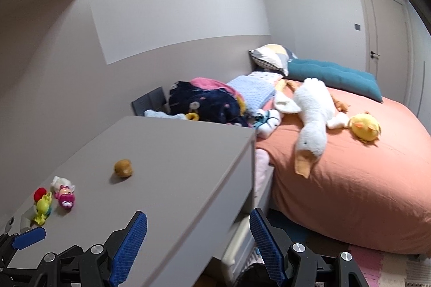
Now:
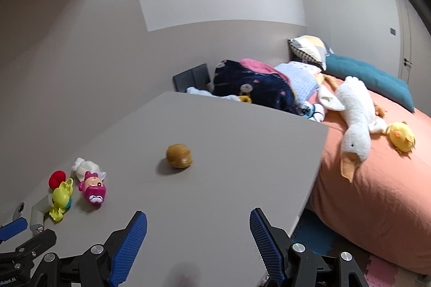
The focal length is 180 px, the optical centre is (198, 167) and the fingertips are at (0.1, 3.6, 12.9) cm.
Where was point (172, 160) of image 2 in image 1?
[117, 172]
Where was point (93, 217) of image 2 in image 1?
[66, 219]
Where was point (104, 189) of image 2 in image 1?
[73, 196]
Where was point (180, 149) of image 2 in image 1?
[122, 163]
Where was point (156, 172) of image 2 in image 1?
[108, 182]
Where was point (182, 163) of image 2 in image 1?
[124, 173]
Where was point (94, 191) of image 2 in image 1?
[65, 198]
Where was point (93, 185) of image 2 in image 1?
[65, 194]
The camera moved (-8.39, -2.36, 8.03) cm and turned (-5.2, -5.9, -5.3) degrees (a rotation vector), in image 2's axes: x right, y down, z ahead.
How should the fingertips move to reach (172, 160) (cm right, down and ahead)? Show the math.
Same point in image 1: (117, 172)
Lens distortion: too large to triangulate
Depth by eye ≈ 26.2 cm
Right of the camera = (x − centre x) × depth ÷ focal length = (172 − 198) × 26.2 ÷ 180 = -3.8 cm
Down from the camera = (y − centre y) × depth ÷ focal length = (160 − 167) × 26.2 ÷ 180 = -1.0 cm
From the fingertips = (right, down, depth) − fingertips = (-3.8, -1.0, 26.2) − (0.1, 3.6, 12.9) = (-3.9, -4.6, 13.3) cm
If I closed now, would that point be between the fingertips? no
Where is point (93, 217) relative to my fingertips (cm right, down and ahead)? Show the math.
Same point in image 1: (66, 219)
Lens distortion: too large to triangulate
Depth by eye ≈ 23.3 cm
Right of the camera ≈ -15.9 cm
Down from the camera ≈ 7.7 cm
From the fingertips = (right, down, depth) − fingertips = (-15.9, 7.7, 23.3) − (0.1, 3.6, 12.9) = (-16.0, 4.1, 10.4) cm
If I closed now, would that point be between the fingertips? no
